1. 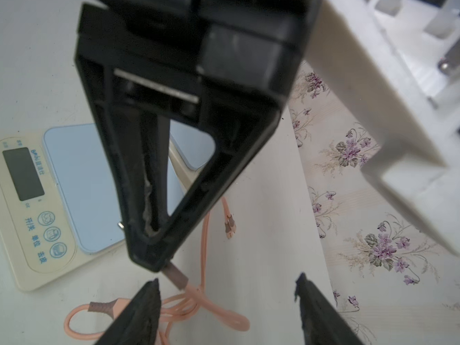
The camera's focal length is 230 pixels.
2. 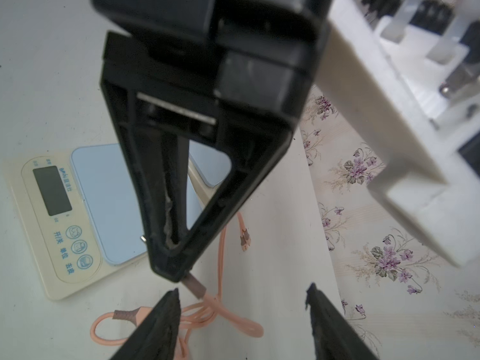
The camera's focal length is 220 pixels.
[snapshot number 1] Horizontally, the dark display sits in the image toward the left.
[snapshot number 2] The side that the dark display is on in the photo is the left.
